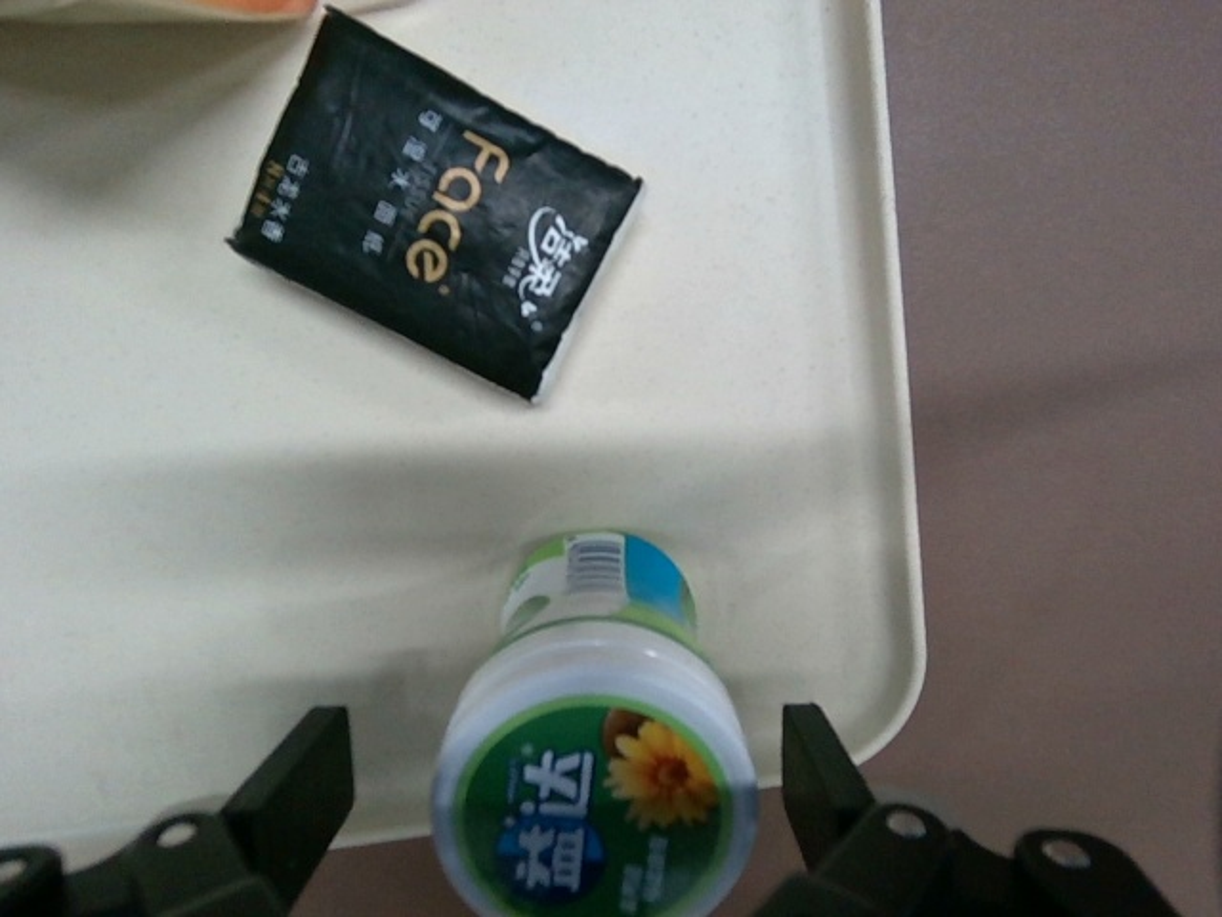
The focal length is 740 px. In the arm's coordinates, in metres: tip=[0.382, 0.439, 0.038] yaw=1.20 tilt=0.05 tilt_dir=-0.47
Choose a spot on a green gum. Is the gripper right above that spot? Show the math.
Green gum: pixel (596, 795)
Going straight down, the gripper lands at: (573, 712)
Offset right in the picture: about 0.006 m
Offset up in the picture: about 0.002 m
Picture right, in the arm's axes = (cos(yaw), sin(yaw)) = (cos(1.20), sin(1.20)) = (0.362, 0.932)
Picture up, in the arm's axes = (-sin(yaw), cos(yaw)) = (-0.932, 0.362)
Move = offset right * picture right + offset up * picture up = 0.006 * (0.362, 0.932) + 0.002 * (-0.932, 0.362) = (0.000, 0.006) m
New position = tip + move = (0.382, 0.439) + (0.000, 0.006) = (0.382, 0.445) m
Length of the move = sqrt(0.000^2 + 0.006^2) = 0.006 m
Lined up (within 0.02 m)? 0.006 < 0.02, so yes
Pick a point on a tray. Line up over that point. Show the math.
Tray: pixel (172, 633)
Going straight down, the gripper lands at: (573, 712)
Offset right in the picture: about -0.114 m
Offset up in the picture: about 0.000 m
Picture right, in the arm's axes = (cos(yaw), sin(yaw)) = (cos(1.20), sin(1.20)) = (0.362, 0.932)
Picture up, in the arm's axes = (-sin(yaw), cos(yaw)) = (-0.932, 0.362)
Move = offset right * picture right + offset up * picture up = -0.114 * (0.362, 0.932) + 0.000 * (-0.932, 0.362) = (-0.041, -0.106) m
New position = tip + move = (0.382, 0.439) + (-0.041, -0.106) = (0.341, 0.333) m
Length of the move = sqrt((-0.041)^2 + (-0.106)^2) = 0.114 m
Already lined up (within 0.02 m)? 0.114 >= 0.02, so no
